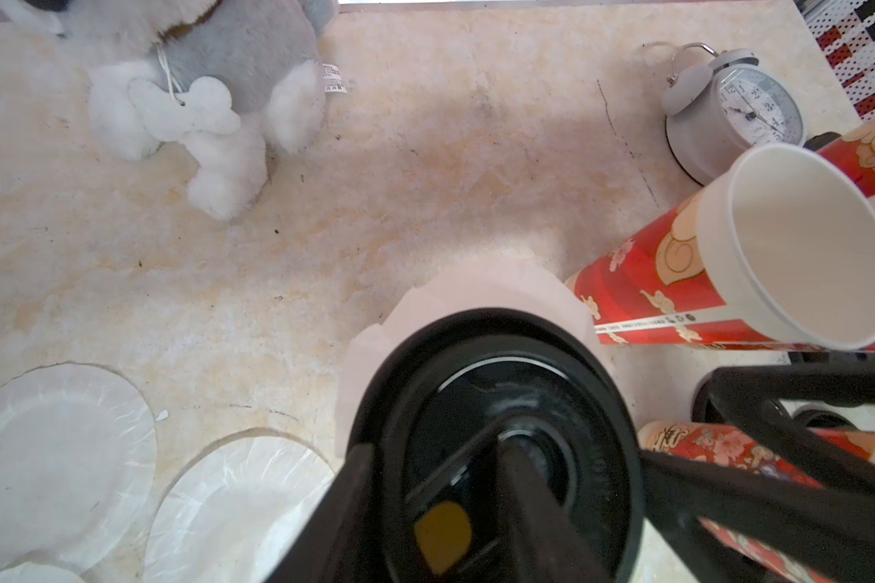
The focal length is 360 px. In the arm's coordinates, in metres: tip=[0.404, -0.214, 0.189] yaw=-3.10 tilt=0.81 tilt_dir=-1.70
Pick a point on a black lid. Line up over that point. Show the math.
Black lid: at (571, 387)
Going straight down, the gripper lands at: (434, 462)
Offset right in the picture ≈ 0.038 m
Offset up in the picture ≈ 0.017 m
Picture right, in the arm's axes = (cos(yaw), sin(yaw)) = (cos(-3.10), sin(-3.10)) = (-0.999, -0.042)
Picture up, in the arm's axes = (-sin(yaw), cos(yaw)) = (0.042, -0.999)
Move = offset right · picture right + offset up · picture up = 0.038 · (-0.999, -0.042) + 0.017 · (0.042, -0.999) = (-0.037, -0.019) m
Target = tip + move = (0.404, -0.214) + (-0.037, -0.019) = (0.367, -0.233) m
Distance to move = √((-0.037)² + (-0.019)²) = 0.042 m
Lined up to begin with (within 0.02 m)? 0.042 ≥ 0.02, so no
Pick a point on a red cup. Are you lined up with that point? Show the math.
Red cup: at (664, 286)
Going straight down, the gripper lands at: (434, 462)
Offset right in the picture ≈ 0.135 m
Offset up in the picture ≈ 0.065 m
Picture right, in the arm's axes = (cos(yaw), sin(yaw)) = (cos(-3.10), sin(-3.10)) = (-0.999, -0.042)
Picture up, in the arm's axes = (-sin(yaw), cos(yaw)) = (0.042, -0.999)
Move = offset right · picture right + offset up · picture up = 0.135 · (-0.999, -0.042) + 0.065 · (0.042, -0.999) = (-0.132, -0.071) m
Target = tip + move = (0.404, -0.214) + (-0.132, -0.071) = (0.272, -0.285) m
Distance to move = √((-0.132)² + (-0.071)²) = 0.150 m
Lined up (within 0.02 m)? 0.150 ≥ 0.02, so no
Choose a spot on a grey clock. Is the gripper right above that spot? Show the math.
Grey clock: at (737, 104)
Going straight down, the gripper lands at: (434, 462)
Offset right in the picture ≈ 0.322 m
Offset up in the picture ≈ 0.261 m
Picture right, in the arm's axes = (cos(yaw), sin(yaw)) = (cos(-3.10), sin(-3.10)) = (-0.999, -0.042)
Picture up, in the arm's axes = (-sin(yaw), cos(yaw)) = (0.042, -0.999)
Move = offset right · picture right + offset up · picture up = 0.322 · (-0.999, -0.042) + 0.261 · (0.042, -0.999) = (-0.311, -0.274) m
Target = tip + move = (0.404, -0.214) + (-0.311, -0.274) = (0.093, -0.488) m
Distance to move = √((-0.311)² + (-0.274)²) = 0.414 m
Lined up (within 0.02 m)? 0.414 ≥ 0.02, so no
